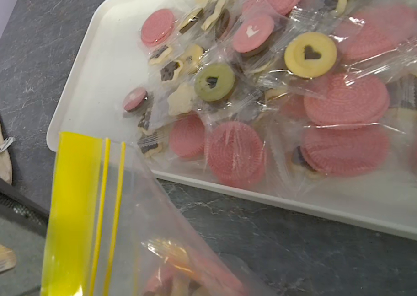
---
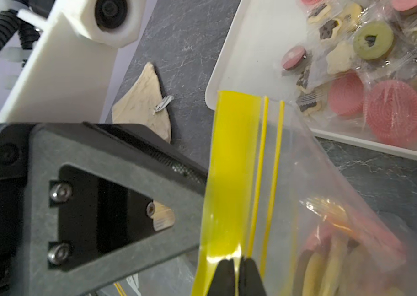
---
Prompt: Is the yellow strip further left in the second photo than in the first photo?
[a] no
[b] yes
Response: a

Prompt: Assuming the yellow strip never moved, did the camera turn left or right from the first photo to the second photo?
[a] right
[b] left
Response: b

